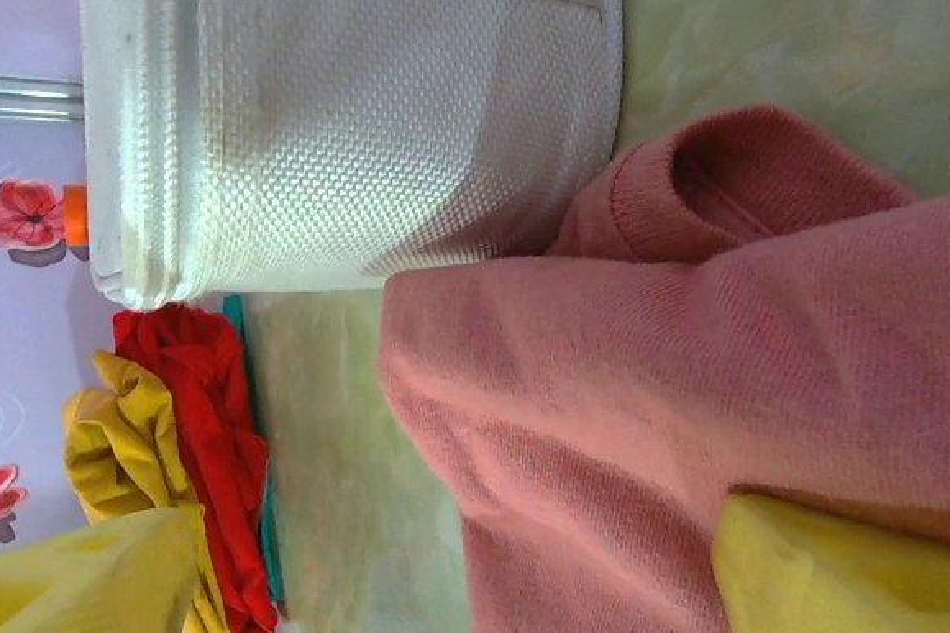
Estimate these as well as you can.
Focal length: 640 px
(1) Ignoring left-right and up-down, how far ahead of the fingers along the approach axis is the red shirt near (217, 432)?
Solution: 24.6 centimetres
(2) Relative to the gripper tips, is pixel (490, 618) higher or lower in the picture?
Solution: lower
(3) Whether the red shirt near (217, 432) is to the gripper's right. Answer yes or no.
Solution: no
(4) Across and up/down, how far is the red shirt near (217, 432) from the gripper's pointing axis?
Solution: 14.0 centimetres to the left, then 17.4 centimetres down
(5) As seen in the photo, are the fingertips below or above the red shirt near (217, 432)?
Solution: below
